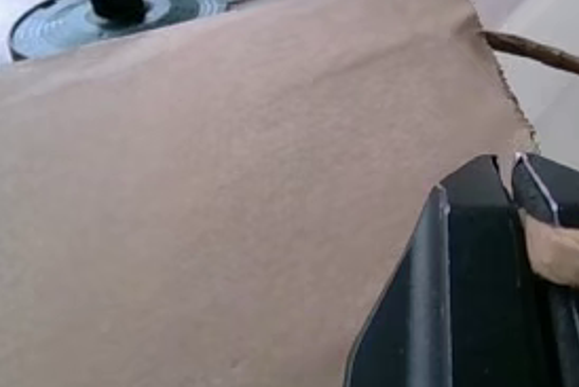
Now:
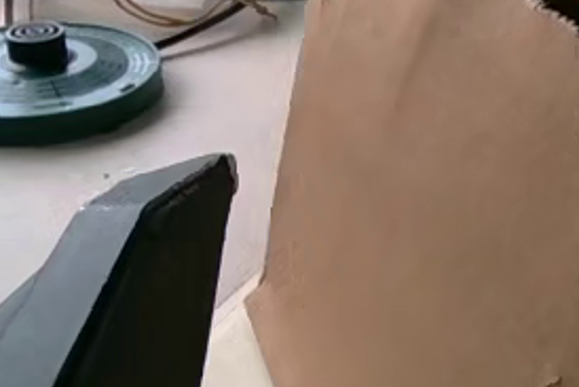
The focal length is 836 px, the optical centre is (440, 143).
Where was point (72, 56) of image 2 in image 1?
[149, 6]
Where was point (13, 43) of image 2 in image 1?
out of view
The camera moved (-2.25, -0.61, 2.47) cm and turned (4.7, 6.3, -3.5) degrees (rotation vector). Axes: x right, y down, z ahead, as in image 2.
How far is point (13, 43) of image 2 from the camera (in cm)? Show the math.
Match in image 1: out of view, so can't triangulate
Depth by eye ≈ 43.9 cm
